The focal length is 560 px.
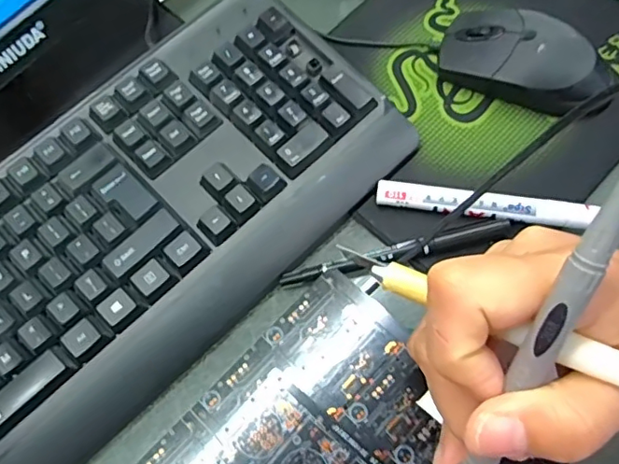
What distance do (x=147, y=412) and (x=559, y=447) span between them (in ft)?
0.786

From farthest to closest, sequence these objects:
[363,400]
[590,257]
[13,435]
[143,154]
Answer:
[143,154]
[13,435]
[363,400]
[590,257]

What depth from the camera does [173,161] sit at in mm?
343

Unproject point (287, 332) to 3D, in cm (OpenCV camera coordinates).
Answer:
(-1.0, 4.4, 24.0)

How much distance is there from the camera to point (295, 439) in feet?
0.719

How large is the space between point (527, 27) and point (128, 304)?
0.975 ft

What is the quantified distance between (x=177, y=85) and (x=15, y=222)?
0.409 feet

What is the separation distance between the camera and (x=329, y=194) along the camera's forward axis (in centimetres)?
34.8

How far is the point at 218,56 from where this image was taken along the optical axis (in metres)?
0.363

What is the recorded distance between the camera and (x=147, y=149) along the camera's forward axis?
1.117ft

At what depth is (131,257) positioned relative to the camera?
1.050ft

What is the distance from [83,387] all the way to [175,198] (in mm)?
119

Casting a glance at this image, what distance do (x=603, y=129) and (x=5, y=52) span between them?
1.213 feet

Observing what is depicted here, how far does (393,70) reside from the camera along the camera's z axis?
0.397m

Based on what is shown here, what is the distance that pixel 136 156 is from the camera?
33.9 centimetres

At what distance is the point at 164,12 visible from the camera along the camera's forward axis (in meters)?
0.421

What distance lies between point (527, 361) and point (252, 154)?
0.757 feet

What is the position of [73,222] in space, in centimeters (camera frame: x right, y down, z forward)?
(-13.5, -0.5, 32.6)

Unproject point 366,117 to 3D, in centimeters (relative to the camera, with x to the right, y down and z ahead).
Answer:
(3.6, -7.2, 36.0)

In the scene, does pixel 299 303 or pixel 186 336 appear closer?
pixel 299 303

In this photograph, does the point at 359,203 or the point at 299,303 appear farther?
the point at 359,203

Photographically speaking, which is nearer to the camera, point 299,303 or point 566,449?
point 566,449

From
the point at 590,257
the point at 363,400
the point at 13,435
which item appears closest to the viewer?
the point at 590,257
